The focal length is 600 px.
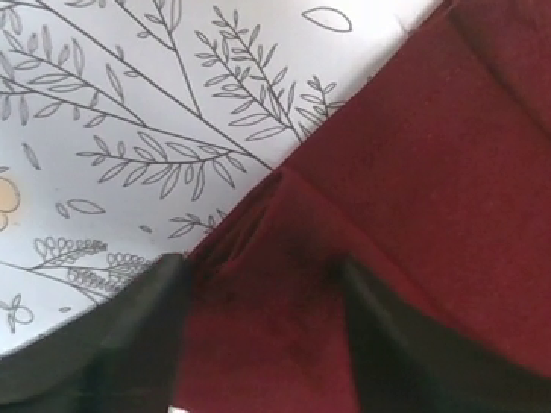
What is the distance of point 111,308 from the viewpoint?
106 millimetres

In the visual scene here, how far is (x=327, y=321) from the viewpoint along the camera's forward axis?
164 mm

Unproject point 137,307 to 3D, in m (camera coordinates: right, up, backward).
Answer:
(-0.025, -0.018, -0.106)

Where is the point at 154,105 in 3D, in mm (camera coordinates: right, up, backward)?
(-29, 24, -142)

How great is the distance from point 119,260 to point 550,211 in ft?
0.37

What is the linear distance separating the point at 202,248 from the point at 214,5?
0.201ft

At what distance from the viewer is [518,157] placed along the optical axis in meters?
0.15

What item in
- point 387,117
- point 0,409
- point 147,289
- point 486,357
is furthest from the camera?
point 387,117

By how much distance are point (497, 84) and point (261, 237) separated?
67mm

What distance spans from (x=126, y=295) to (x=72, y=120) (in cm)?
5.1

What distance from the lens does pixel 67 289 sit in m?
0.16

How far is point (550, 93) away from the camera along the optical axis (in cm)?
14.0

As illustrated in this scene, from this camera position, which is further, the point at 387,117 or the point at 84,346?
the point at 387,117

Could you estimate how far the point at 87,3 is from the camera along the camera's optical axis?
0.13m

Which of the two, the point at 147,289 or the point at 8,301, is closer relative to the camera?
the point at 147,289

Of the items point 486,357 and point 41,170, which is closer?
point 486,357

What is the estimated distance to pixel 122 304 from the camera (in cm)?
10.8

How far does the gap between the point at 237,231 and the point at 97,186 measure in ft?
0.12

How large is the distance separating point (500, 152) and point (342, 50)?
0.154ft

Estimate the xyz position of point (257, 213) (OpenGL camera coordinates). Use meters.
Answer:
(-0.005, -0.002, -0.150)

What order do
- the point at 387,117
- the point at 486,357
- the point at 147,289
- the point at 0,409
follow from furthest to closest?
the point at 387,117 > the point at 147,289 > the point at 486,357 > the point at 0,409

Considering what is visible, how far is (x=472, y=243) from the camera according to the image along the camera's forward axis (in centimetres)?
15.8

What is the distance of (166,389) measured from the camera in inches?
4.60
